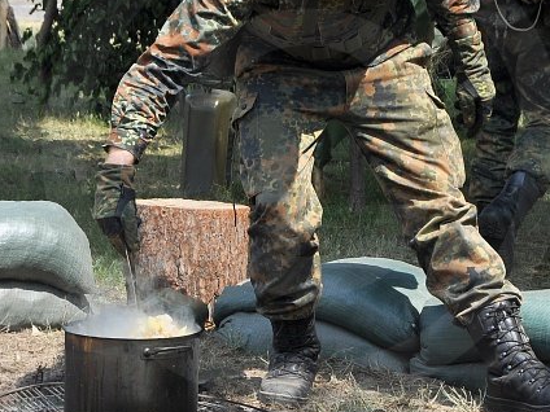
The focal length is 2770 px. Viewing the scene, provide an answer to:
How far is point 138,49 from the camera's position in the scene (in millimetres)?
17053

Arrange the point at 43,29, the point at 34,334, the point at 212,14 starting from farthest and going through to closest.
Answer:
the point at 43,29, the point at 34,334, the point at 212,14

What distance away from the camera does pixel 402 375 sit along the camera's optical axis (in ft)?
32.5

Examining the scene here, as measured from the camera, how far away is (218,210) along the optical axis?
11.4m

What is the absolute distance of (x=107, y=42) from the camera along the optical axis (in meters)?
17.2

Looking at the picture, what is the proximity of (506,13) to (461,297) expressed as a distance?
9.61ft

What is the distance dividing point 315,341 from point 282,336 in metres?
0.14

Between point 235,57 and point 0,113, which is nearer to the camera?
point 235,57

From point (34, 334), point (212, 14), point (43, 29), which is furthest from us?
point (43, 29)

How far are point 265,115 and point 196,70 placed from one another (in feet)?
2.44

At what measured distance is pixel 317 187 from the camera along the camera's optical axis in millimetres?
14709

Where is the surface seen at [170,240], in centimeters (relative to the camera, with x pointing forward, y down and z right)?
(1134, 14, -43)

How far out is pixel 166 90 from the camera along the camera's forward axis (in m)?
7.87

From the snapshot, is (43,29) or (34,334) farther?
(43,29)

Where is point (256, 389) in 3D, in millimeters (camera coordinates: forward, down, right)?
(9582, 635, -65)

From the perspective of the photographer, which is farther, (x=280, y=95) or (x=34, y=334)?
(x=34, y=334)

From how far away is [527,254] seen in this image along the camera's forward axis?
14028mm

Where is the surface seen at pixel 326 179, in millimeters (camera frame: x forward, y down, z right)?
(17013, -163, 315)

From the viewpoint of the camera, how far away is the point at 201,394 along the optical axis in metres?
9.07

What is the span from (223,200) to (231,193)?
0.89 ft

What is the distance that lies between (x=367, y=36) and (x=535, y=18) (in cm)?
298

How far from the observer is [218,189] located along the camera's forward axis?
15488mm

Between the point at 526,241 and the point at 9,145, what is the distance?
4.83 metres
